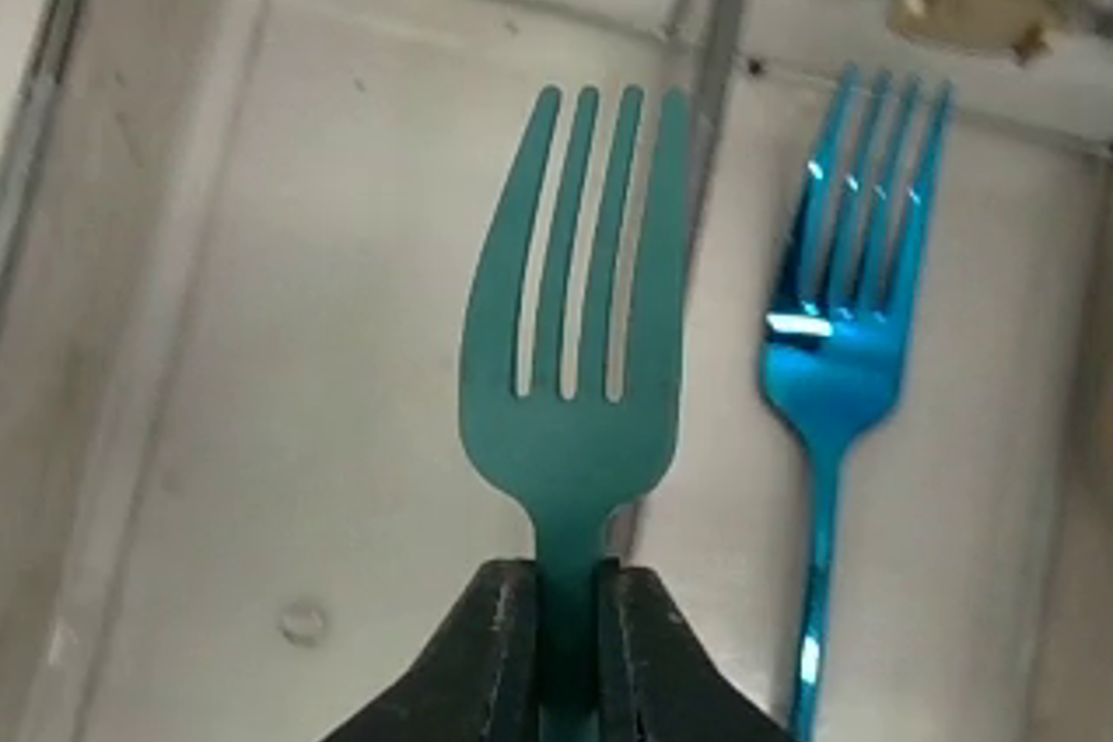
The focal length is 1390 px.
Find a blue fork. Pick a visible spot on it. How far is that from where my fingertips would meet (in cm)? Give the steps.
Where the fingertips would meet: pixel (565, 594), depth ~ 14.9 cm
Blue fork: pixel (838, 320), depth ~ 22.5 cm
Forward = object depth - fingertip depth = 22.5 - 14.9 = 7.6 cm
Right of the fingertips ~ 4.4 cm
Down from the fingertips ~ -3.4 cm
Straight-line distance = sqrt(forward**2 + right**2 + down**2) = sqrt(7.6**2 + 4.4**2 + (-3.4)**2) = 9.4 cm
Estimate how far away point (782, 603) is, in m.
0.224
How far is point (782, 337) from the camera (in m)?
0.225
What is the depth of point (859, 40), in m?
0.221
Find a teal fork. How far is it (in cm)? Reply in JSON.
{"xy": [572, 439], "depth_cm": 14.1}
